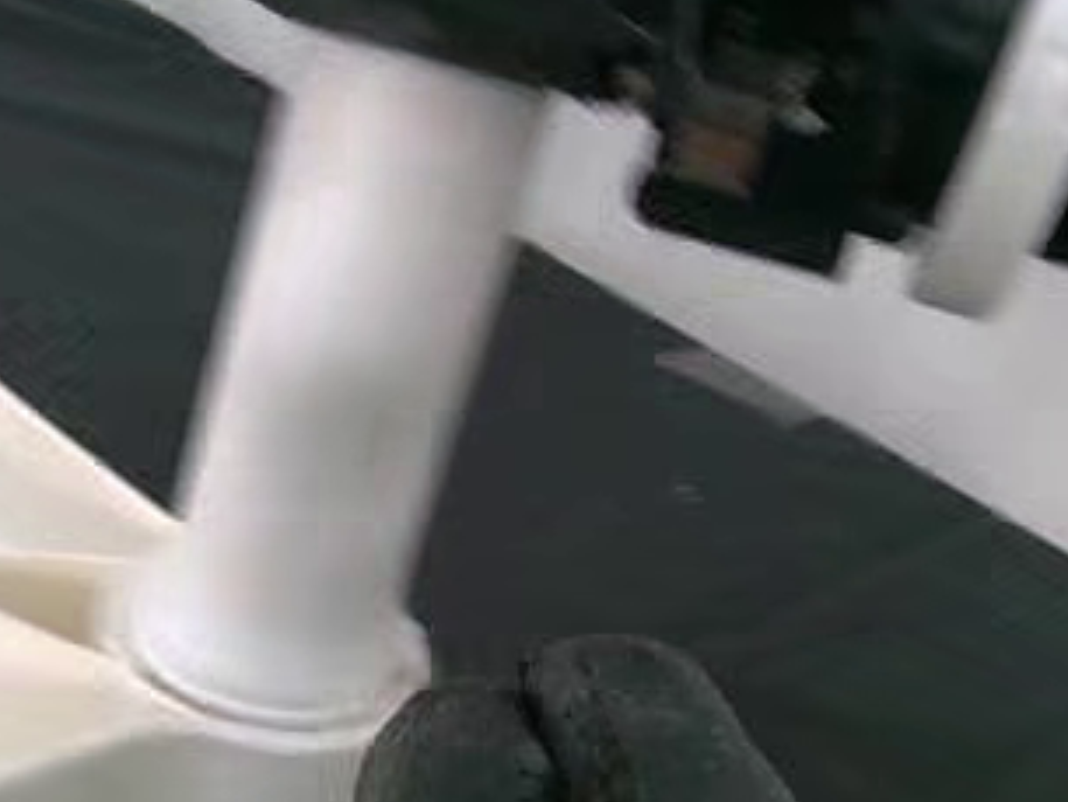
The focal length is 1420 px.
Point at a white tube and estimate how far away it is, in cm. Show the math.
Position in the image: (372, 271)
Opposite edges: (216, 359), (456, 424)
Size in the image = √((456 − 216)² + (424 − 359)²) = 249 px
True size ≈ 3.8 cm
Depth = focal length × true size ÷ size in the image = 1420 × 3.8 ÷ 249 = 21.7 cm
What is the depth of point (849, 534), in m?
0.431
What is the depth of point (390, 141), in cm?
18.6
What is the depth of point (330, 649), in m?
0.229
